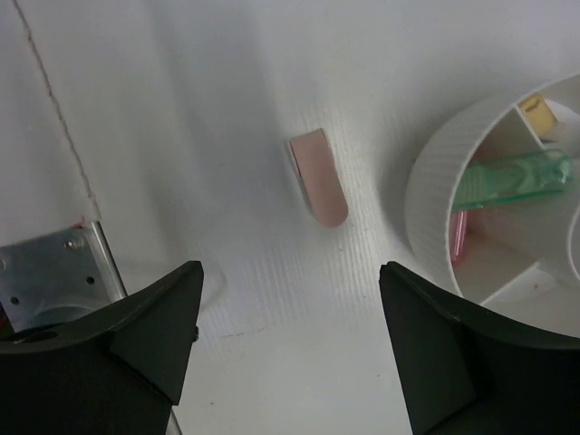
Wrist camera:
Q1. Suppose a robot must pull the round white divided bowl at (502, 258), not push it, so it ends up further off-centre in the image. Which side of the round white divided bowl at (502, 258) should the gripper hold, right or left?
1) left
2) right
A1. 2

Q2. Pushing the round white divided bowl at (502, 258) rightward: does that bring it nearer the image centre?
1) no
2) yes
A2. 1

